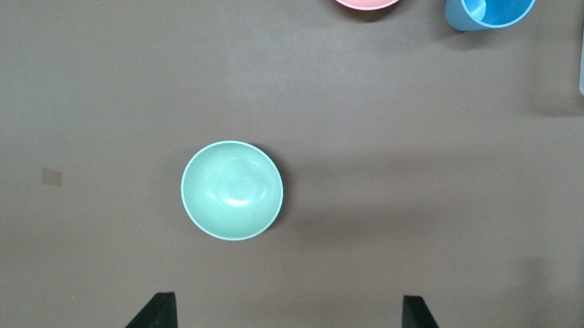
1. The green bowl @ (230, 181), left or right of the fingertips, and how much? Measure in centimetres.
Left 11.0 cm.
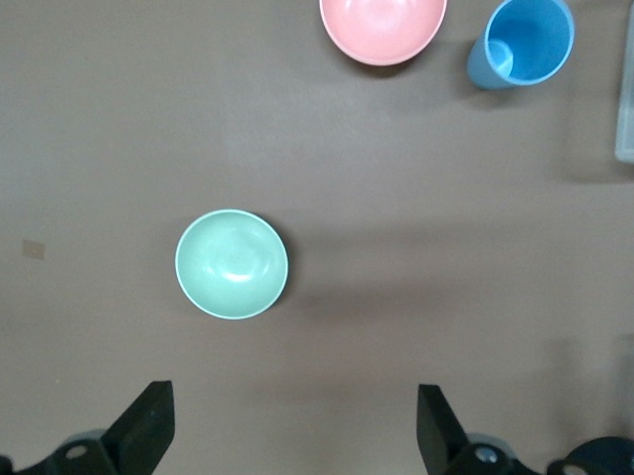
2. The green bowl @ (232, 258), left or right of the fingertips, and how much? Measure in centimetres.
Left 10.8 cm.
